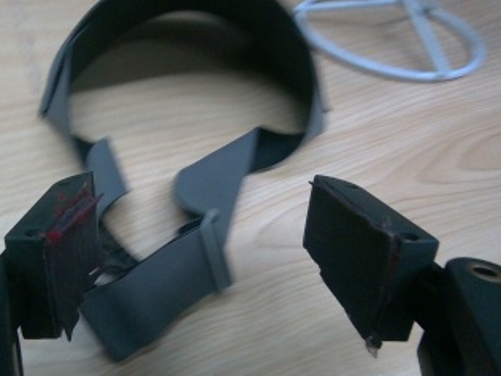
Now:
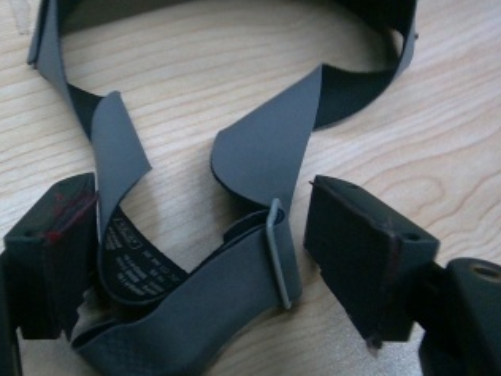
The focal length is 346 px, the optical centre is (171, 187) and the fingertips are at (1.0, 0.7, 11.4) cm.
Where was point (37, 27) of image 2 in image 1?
[49, 86]
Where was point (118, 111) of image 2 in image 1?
[108, 151]
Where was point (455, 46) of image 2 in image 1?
[359, 119]
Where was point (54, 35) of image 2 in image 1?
[64, 92]
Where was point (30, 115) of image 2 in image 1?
[38, 152]
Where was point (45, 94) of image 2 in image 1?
[50, 137]
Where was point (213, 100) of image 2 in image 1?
[179, 148]
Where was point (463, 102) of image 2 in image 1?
[362, 157]
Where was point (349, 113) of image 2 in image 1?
[277, 161]
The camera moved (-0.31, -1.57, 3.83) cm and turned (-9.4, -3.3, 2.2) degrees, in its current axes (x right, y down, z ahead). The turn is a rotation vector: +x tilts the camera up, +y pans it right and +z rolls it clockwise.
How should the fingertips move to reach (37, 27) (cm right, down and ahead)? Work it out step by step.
In image 1: (49, 86)
Lens distortion: small
With the camera's turn undone = (49, 86) rotated by (9.4, 3.3, -2.2) degrees = (59, 28)
Parallax in x = 59 − 37 = 22 px
Pixels from centre = 59 − 171 = -112 px
Depth = (focal length × move right − pixels from centre × move ahead) ÷ parallax = (346 × (-0.31) − (-112) × 3.83) ÷ 22 = (-107.26 − (-428.96)) ÷ 22 = 321.7 ÷ 22 = 14.6 cm
Right of the camera = (x − centre x) × depth ÷ focal length = (37 − 171) × 14.6 ÷ 346 = -5.7 cm
Down from the camera = (y − centre y) × depth ÷ focal length = (27 − 187) × 14.6 ÷ 346 = -6.8 cm
From the fingertips = (right, down, depth) − fingertips = (-5.7, -6.8, 14.6) − (1.0, 0.7, 11.4) = (-6.7, -7.5, 3.2) cm
Between the fingers? no
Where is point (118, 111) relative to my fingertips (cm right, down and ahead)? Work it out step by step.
In image 1: (108, 151)
Lens distortion: small
With the camera's turn undone = (108, 151) rotated by (9.4, 3.3, -2.2) degrees = (124, 95)
Parallax in y = 95 − 111 = -16 px
Pixels from centre = 95 − 187 = -92 px
Depth = (focal length × move down − pixels from centre × move ahead) ÷ parallax = (346 × (-1.57) − (-92) × 3.83) ÷ (-16) = (-543.22 − (-352.36)) ÷ (-16) = -190.86 ÷ (-16) = 11.9 cm
Right of the camera = (x − centre x) × depth ÷ focal length = (118 − 171) × 11.9 ÷ 346 = -1.8 cm
Down from the camera = (y − centre y) × depth ÷ focal length = (111 − 187) × 11.9 ÷ 346 = -2.6 cm
From the fingertips = (right, down, depth) − fingertips = (-1.8, -2.6, 11.9) − (1.0, 0.7, 11.4) = (-2.8, -3.3, 0.5) cm
Between the fingers? no
